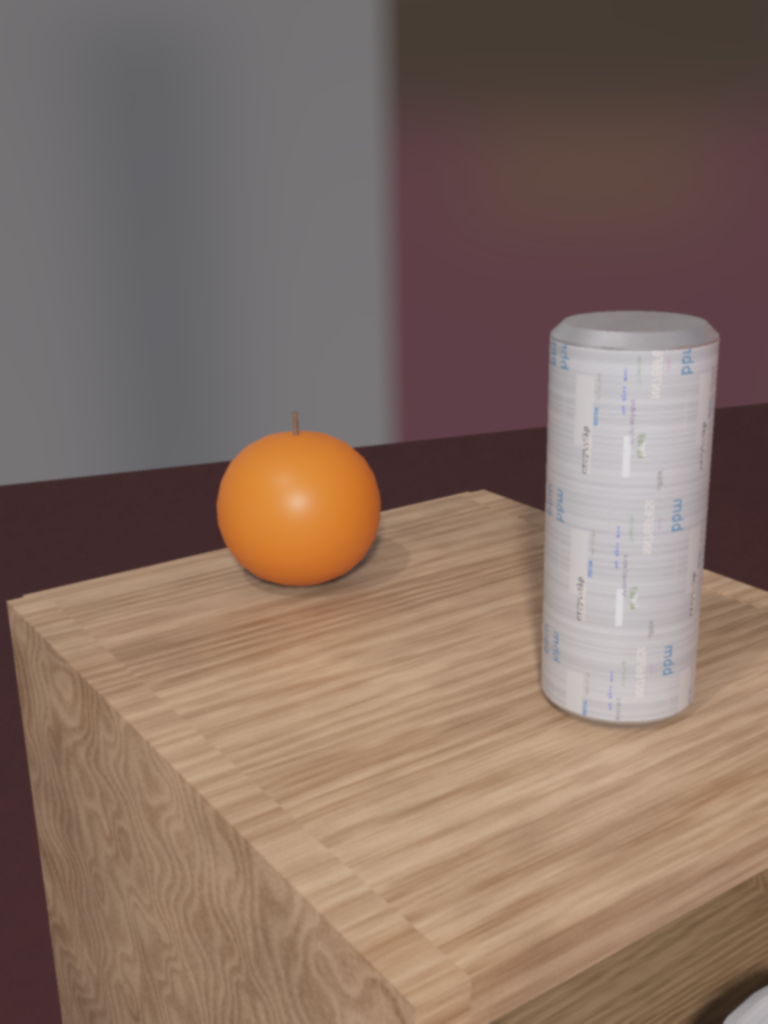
Find the depth of the can at (626, 513). Report lengths in inches.
14.1 inches
When you look at this photo, can you tell me which of the two, the point at (35, 998) or the point at (565, 521), is positioned farther away from the camera that took it?
The point at (35, 998)
What depth would a depth sensor at the camera report for the point at (56, 541) in inches?
161.2 inches
Is the distance from the camera to the point at (410, 668) greater than the distance to the point at (340, 447)?
No
Seen from the camera, which is farther off, the point at (3, 696) or the point at (533, 684)?
The point at (3, 696)
Give the 3D distance separating the can at (626, 513) and the point at (533, 684). Report lengths in inches.
3.5 inches
